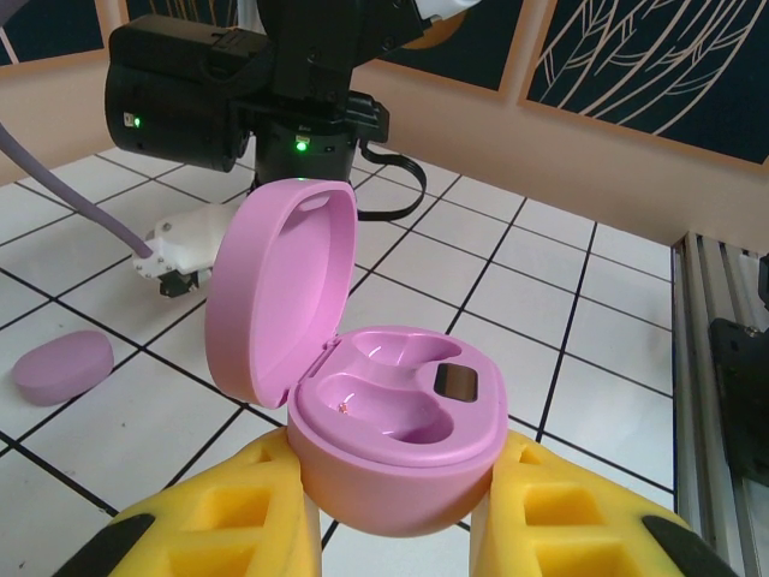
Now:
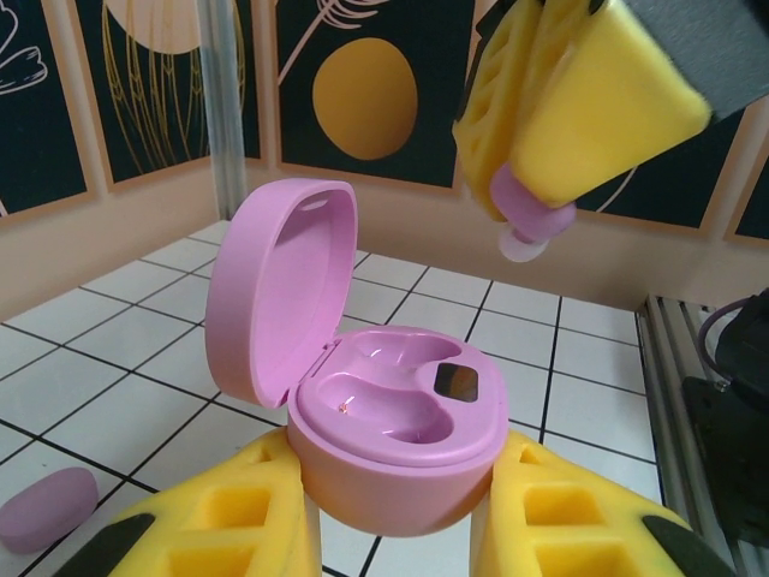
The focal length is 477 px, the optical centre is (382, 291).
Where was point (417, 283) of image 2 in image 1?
[449, 189]
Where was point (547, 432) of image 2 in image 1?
[566, 355]
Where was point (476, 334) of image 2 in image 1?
[504, 250]
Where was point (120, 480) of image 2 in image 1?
[135, 349]
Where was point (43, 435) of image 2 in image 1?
[59, 297]
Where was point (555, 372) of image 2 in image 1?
[581, 297]
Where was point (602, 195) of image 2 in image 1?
[662, 116]
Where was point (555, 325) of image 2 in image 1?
[587, 250]
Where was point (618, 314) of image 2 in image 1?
[653, 248]
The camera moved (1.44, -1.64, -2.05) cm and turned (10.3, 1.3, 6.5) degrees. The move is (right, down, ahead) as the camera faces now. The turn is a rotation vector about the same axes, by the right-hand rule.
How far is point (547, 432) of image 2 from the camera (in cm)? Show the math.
Match in image 1: (566, 355)
Lens distortion: small
Without the rotation = (566, 355) rotated by (-10.3, -1.3, -6.5) degrees = (571, 423)
Parallax in x = 571 − 547 = 24 px
Pixels from centre = 571 − 382 = 189 px
Depth = (focal length × move right − pixels from centre × move ahead) ÷ parallax = (477 × 1.44 − 189 × (-2.05)) ÷ 24 = (686.88 − (-387.45)) ÷ 24 = 1074.33 ÷ 24 = 44.8 cm
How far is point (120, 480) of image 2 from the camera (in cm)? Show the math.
Match in image 1: (135, 349)
Lens distortion: small
Without the rotation = (135, 349) rotated by (-10.3, -1.3, -6.5) degrees = (123, 471)
Parallax in y = 471 − 480 = -9 px, too small to triangulate
Estimated depth ≈ 36.9 cm
